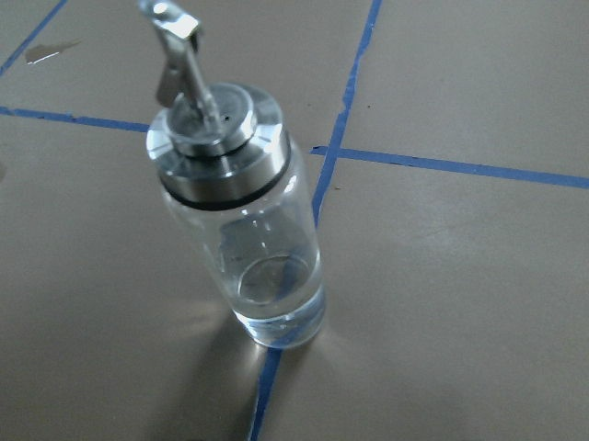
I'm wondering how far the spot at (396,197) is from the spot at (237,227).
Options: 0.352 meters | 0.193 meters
0.193 meters
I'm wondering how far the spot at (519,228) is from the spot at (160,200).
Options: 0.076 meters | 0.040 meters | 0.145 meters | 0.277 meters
0.277 meters
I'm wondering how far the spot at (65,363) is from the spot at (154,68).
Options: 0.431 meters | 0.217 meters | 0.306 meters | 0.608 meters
0.306 meters
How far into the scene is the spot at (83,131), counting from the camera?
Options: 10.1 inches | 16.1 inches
16.1 inches
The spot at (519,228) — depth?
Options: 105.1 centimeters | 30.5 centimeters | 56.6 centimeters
30.5 centimeters
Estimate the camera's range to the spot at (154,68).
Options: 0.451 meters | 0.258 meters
0.451 meters
